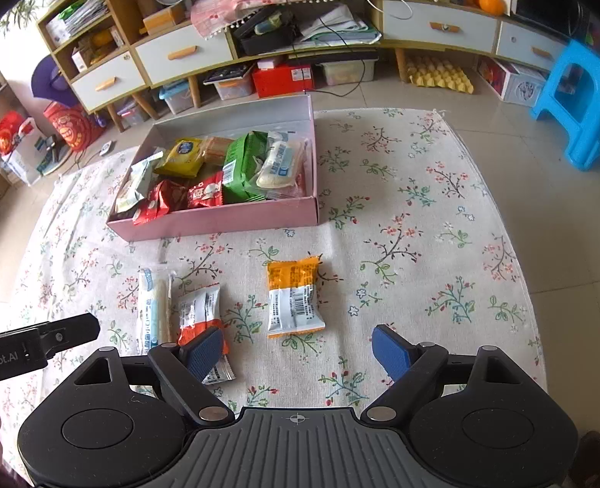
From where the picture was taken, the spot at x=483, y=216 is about 27cm away.
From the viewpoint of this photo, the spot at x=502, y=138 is 77cm away.
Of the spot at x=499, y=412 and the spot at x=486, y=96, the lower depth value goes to the spot at x=499, y=412.
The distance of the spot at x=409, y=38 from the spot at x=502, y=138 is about 48cm.
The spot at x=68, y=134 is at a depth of 106cm.
